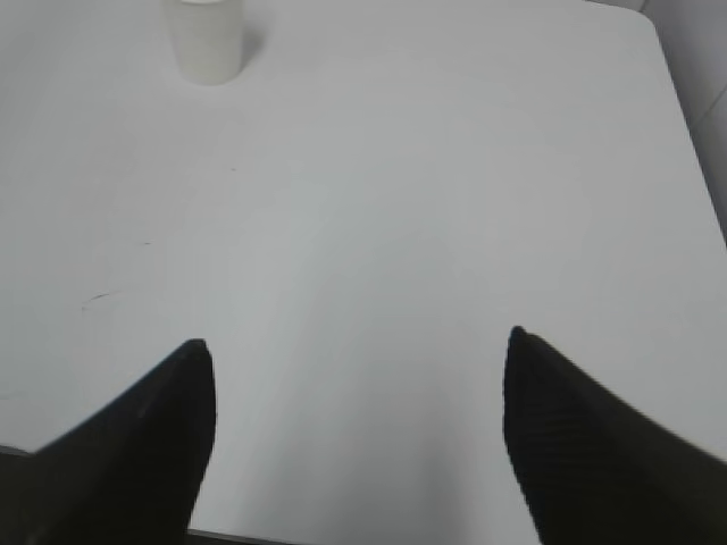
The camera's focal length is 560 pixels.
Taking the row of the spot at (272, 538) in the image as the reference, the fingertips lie above it.
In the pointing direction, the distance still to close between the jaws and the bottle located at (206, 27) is 37 cm.
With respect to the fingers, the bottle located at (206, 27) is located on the left.
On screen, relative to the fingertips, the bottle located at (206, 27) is higher.
